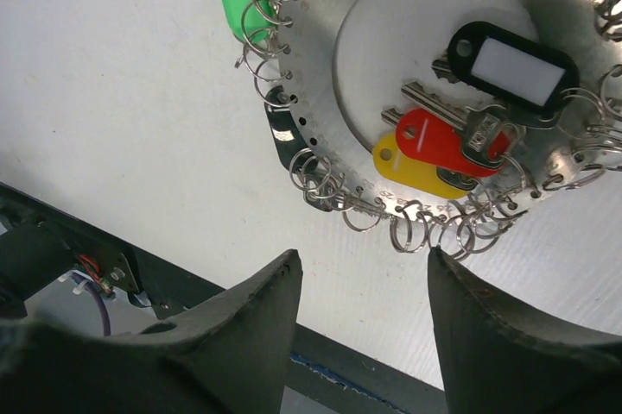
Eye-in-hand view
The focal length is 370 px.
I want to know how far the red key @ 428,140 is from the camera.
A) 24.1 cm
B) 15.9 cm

B

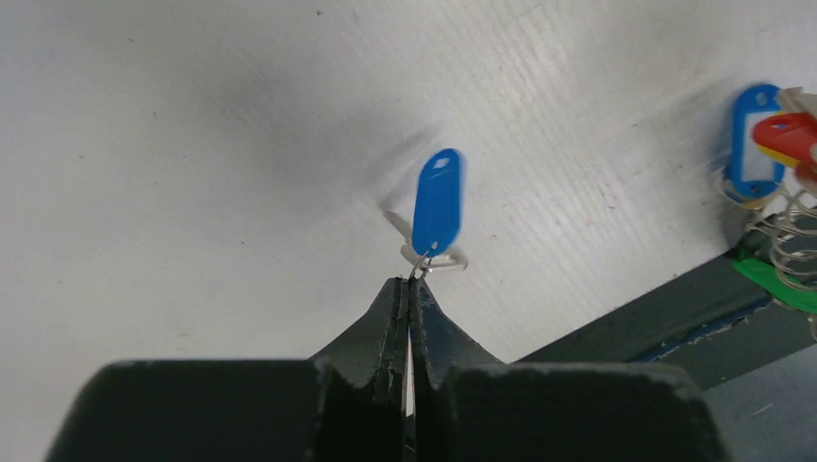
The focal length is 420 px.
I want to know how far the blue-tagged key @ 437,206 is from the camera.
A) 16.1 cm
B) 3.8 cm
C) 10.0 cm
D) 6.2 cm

A

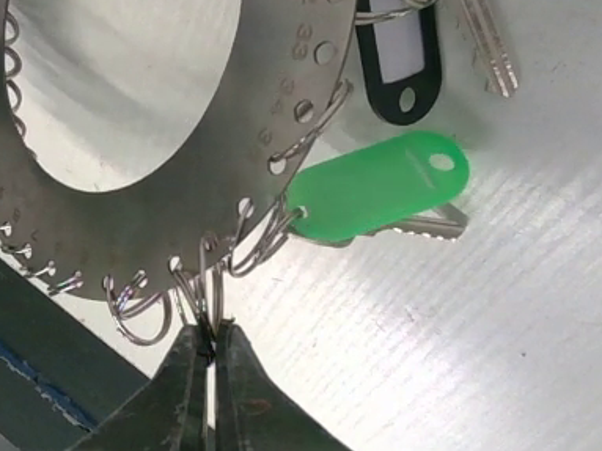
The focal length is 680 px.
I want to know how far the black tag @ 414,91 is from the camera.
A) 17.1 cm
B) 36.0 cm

A

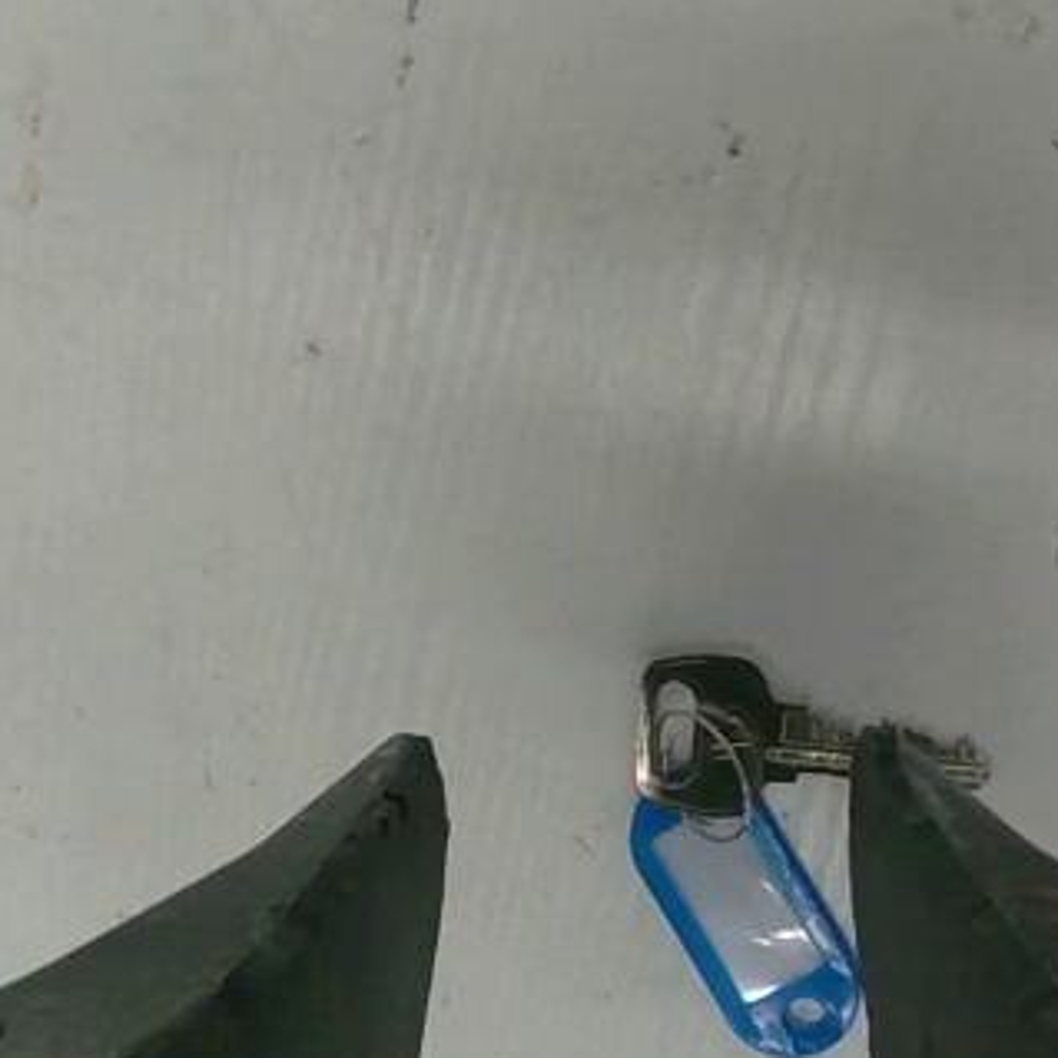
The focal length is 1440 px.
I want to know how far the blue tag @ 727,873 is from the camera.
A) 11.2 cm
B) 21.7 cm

B

